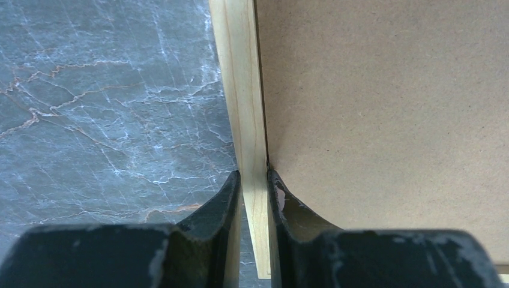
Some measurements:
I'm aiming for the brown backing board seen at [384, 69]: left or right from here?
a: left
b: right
b: right
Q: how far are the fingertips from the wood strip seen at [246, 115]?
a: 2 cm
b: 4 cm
b: 4 cm
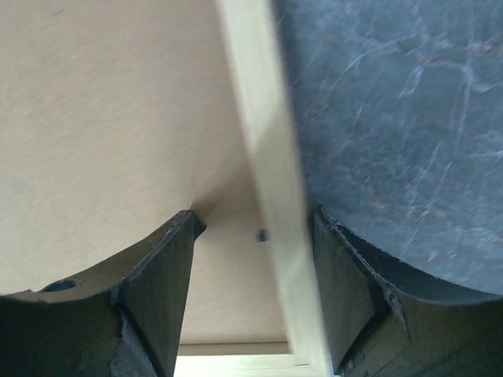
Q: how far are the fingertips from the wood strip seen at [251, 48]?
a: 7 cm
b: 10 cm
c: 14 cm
a: 7 cm
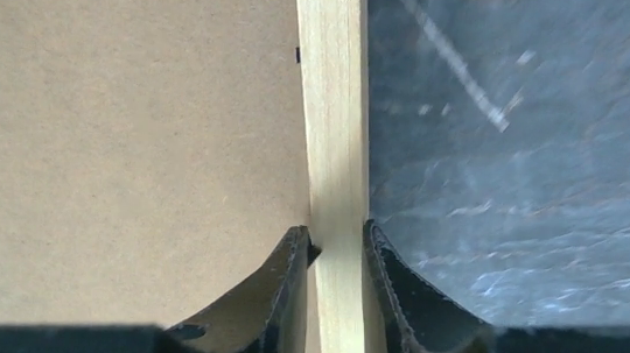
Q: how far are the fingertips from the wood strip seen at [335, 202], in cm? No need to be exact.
1 cm
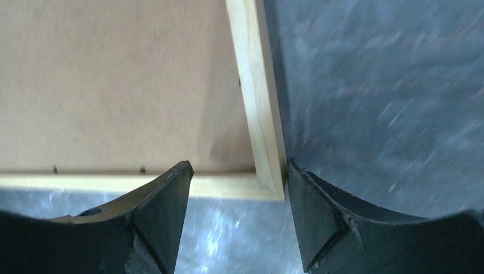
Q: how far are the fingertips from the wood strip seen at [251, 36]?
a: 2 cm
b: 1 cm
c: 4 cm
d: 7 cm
d: 7 cm
